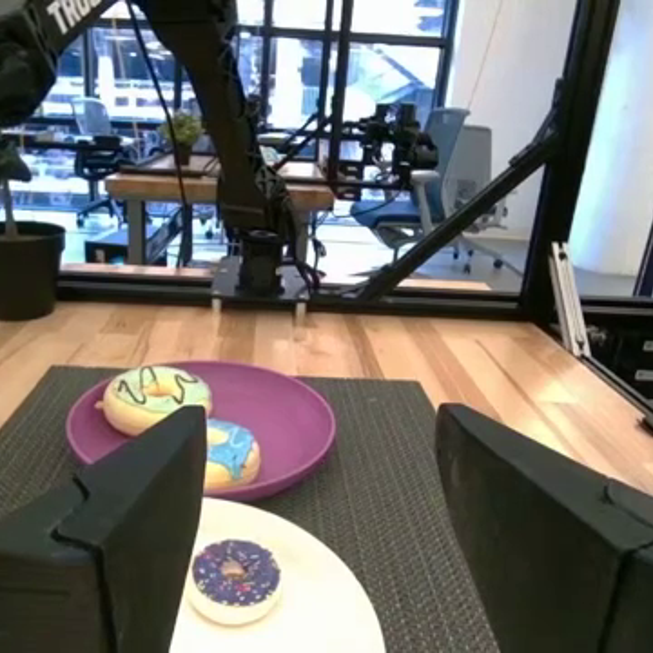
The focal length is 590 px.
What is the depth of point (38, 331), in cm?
65.3
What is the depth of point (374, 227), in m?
3.266
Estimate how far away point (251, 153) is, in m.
0.639
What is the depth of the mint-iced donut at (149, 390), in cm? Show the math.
Physical size ≈ 8.0 cm
Edges: (104, 412), (202, 381)
Size in pixels = √((202 - 104)² + (412 - 381)²) = 103 px
Depth = focal length × physical size / size in pixels = 590 × 8.0 / 103 = 45.8 cm
